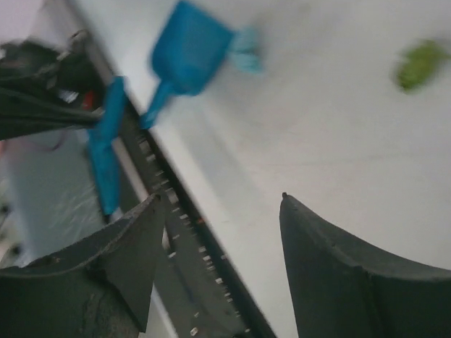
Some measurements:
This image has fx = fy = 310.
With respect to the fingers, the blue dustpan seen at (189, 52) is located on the left.
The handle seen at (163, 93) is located 34 cm from the end effector's fingertips.
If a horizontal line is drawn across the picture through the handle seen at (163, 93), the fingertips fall below it.
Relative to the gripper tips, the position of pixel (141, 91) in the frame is higher.
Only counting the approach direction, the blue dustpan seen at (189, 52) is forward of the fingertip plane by 33 cm.
